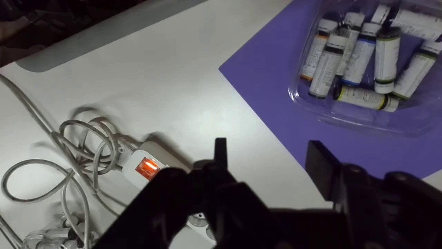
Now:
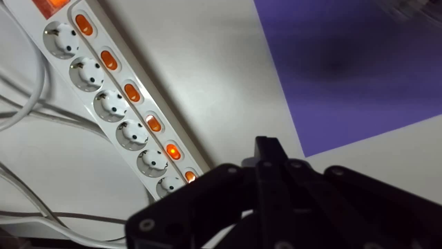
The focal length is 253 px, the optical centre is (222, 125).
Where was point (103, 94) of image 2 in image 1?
hidden
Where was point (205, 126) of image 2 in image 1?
hidden
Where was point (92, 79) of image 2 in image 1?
hidden
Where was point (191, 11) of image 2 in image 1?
[229, 144]
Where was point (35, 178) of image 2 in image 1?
out of view
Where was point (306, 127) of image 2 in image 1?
hidden
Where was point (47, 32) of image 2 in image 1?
hidden
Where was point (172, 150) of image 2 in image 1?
hidden
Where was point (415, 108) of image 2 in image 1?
[422, 164]
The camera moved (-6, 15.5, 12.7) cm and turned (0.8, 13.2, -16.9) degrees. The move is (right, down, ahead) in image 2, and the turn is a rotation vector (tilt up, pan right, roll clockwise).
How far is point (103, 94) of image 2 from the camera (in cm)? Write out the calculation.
In image 1: hidden, so can't triangulate
Estimated depth ≈ 30.4 cm
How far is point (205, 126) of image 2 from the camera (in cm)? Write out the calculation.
In image 1: hidden, so can't triangulate
Estimated depth ≈ 33.4 cm
